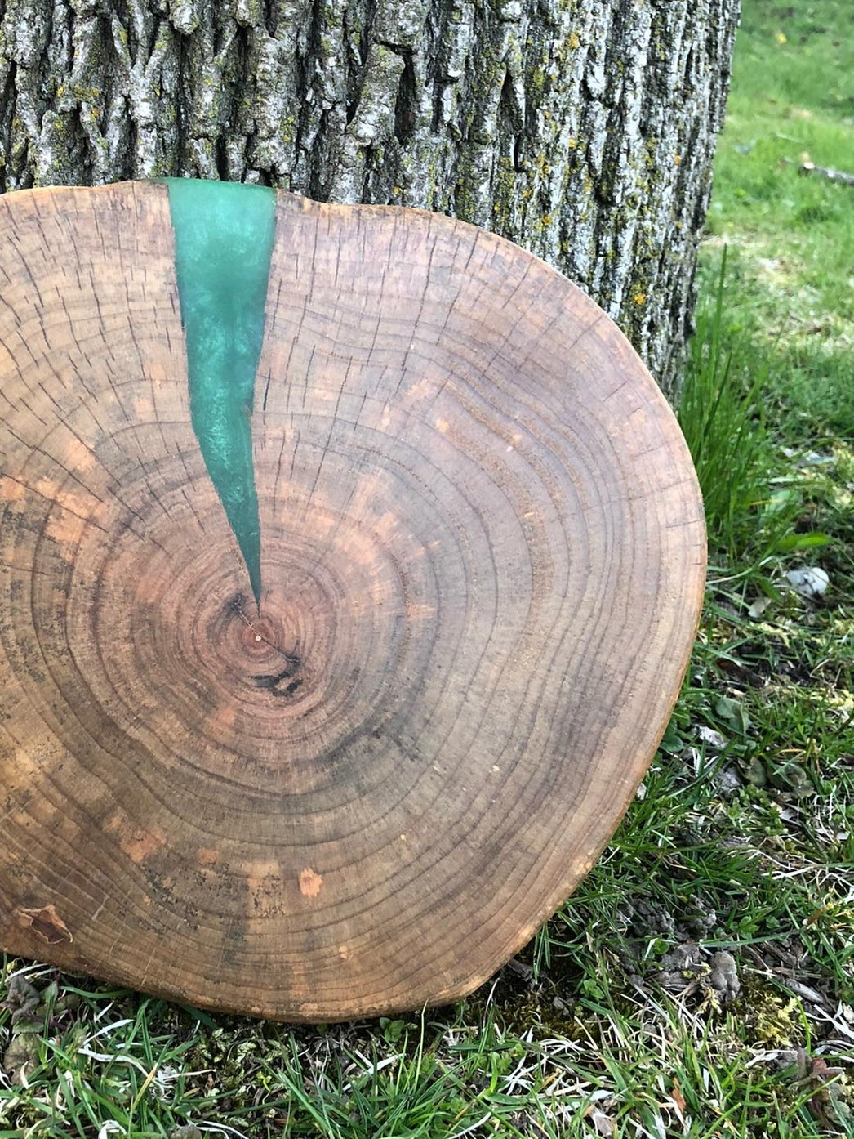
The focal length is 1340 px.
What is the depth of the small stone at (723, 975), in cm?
59.8
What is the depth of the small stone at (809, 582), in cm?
86.8
